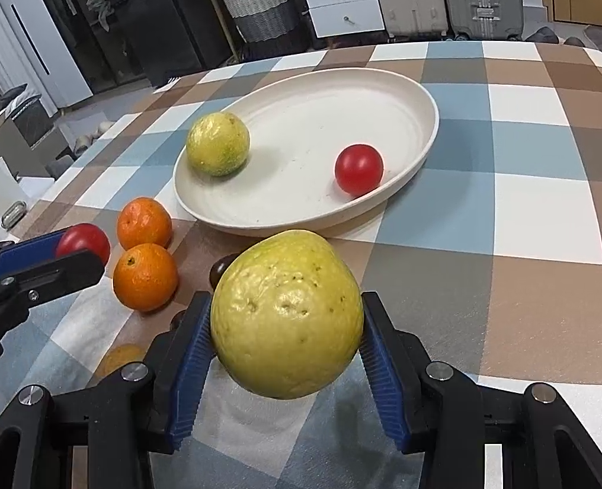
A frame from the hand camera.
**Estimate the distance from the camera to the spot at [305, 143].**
Approximately 0.294 m

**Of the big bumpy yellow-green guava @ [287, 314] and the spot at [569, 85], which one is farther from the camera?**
The spot at [569, 85]

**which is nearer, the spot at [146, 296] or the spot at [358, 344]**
The spot at [358, 344]

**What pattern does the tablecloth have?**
Checks in blue, brown and white

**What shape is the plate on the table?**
The plate is round.

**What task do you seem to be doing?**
Putting fruit on a plate

